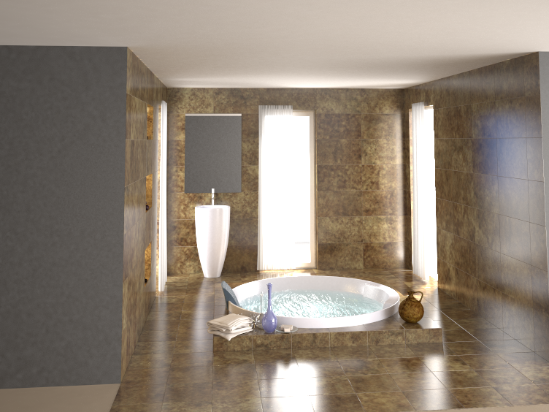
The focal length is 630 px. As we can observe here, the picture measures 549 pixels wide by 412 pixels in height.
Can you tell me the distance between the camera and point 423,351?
5.64m

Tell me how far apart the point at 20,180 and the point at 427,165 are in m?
5.60

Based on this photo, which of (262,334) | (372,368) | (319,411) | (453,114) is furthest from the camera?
(453,114)

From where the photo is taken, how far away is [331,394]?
476 centimetres

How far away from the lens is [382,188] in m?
8.95

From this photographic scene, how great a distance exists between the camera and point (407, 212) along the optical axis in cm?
900

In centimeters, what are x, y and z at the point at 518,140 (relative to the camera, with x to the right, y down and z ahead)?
(216, -57, 552)

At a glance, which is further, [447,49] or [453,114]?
[453,114]

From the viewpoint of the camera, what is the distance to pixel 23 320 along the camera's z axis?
4.90 metres

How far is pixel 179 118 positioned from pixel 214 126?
478 mm

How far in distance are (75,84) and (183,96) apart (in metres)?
3.88

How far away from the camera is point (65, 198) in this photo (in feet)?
15.8

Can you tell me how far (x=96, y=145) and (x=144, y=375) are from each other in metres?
1.79

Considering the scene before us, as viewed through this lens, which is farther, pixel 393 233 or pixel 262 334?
pixel 393 233

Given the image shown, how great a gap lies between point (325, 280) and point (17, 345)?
360 centimetres

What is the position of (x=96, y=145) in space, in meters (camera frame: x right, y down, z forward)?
(-1.35, -0.46, 4.81)

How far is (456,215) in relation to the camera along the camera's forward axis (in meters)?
7.12

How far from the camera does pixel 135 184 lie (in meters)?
5.48

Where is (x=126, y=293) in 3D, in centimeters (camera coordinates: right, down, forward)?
(-115, 66, 515)

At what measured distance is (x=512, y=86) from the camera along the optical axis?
5.56 metres

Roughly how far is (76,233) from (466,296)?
4192mm

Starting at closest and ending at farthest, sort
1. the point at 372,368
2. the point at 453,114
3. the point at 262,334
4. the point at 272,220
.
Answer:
the point at 372,368
the point at 262,334
the point at 453,114
the point at 272,220

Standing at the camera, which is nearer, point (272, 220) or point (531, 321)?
point (531, 321)
